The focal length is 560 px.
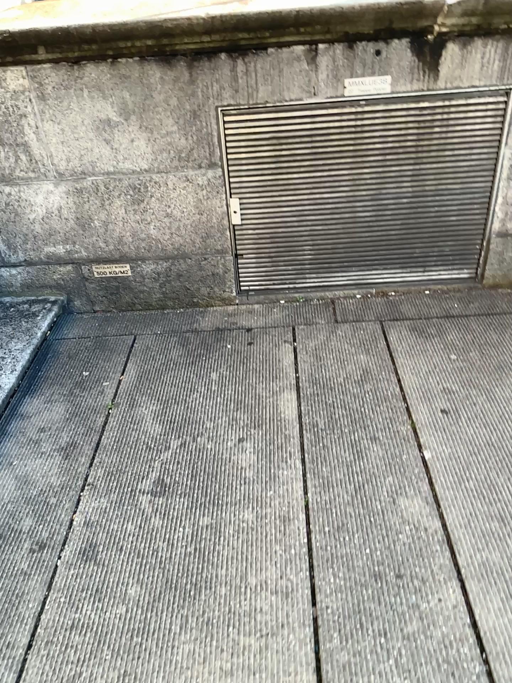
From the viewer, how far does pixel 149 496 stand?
1.85m

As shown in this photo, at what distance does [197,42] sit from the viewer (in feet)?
6.85

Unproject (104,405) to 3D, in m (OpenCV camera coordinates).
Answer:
(-0.60, 0.29, 2.26)

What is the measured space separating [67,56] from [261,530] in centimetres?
186

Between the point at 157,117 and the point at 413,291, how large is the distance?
4.63 feet

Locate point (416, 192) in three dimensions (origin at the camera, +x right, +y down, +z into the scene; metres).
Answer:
(0.70, -0.62, 2.45)

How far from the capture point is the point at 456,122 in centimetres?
228

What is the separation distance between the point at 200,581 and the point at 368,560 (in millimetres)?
478

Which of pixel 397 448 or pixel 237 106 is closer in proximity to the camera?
pixel 397 448

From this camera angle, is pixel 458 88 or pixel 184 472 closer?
pixel 184 472

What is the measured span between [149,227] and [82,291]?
0.50 m

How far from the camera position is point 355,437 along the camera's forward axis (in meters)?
2.01

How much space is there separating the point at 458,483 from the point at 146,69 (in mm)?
1892

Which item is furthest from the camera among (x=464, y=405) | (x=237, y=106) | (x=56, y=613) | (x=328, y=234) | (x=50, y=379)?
(x=328, y=234)

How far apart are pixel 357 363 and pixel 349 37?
1.26 meters

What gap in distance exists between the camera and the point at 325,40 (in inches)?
83.2

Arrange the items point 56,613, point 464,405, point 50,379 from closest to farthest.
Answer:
point 56,613, point 464,405, point 50,379

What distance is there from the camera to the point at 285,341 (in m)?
2.55

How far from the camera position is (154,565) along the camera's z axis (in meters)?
1.64

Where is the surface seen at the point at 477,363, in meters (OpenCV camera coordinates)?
(0.91, 0.12, 2.30)

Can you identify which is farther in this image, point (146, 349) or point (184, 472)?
point (146, 349)

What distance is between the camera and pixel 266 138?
7.68 ft

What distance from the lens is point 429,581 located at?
1.53 meters
